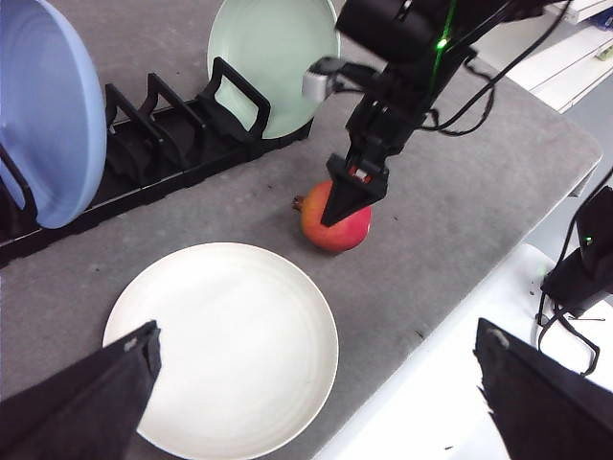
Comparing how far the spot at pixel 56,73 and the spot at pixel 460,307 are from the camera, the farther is the spot at pixel 460,307.
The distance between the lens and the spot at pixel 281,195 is 54.9 cm.
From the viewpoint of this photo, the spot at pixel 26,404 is 8.0 cm away.
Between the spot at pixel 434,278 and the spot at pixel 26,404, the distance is 48.8 cm.
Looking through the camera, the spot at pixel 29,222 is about 40.2 cm away.
